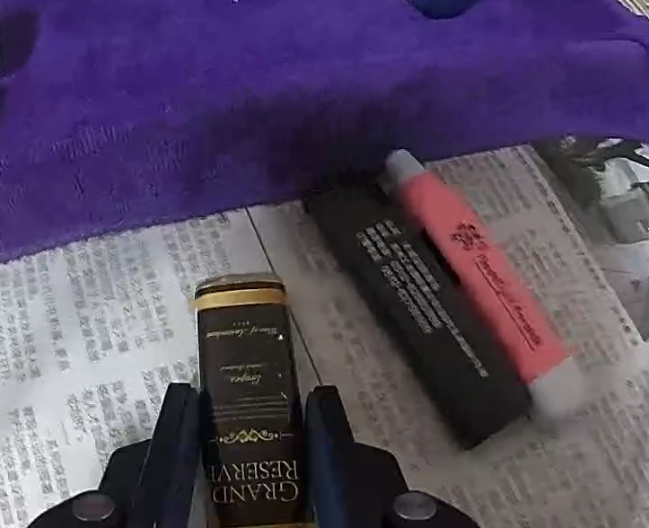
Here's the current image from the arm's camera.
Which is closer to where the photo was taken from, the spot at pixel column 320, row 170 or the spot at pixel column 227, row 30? the spot at pixel column 320, row 170
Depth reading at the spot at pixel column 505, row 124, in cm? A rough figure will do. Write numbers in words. seventeen centimetres
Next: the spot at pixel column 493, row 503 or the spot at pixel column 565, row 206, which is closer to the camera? the spot at pixel column 493, row 503
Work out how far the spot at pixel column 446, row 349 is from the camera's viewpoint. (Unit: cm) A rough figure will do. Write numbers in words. thirteen centimetres
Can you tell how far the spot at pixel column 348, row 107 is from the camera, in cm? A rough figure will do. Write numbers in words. fourteen centimetres
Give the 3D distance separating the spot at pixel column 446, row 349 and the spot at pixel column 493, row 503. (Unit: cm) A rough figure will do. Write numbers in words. four centimetres
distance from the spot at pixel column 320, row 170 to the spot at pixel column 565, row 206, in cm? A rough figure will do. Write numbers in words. eight centimetres
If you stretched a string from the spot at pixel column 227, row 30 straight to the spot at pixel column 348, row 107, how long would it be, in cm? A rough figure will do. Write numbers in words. eight centimetres
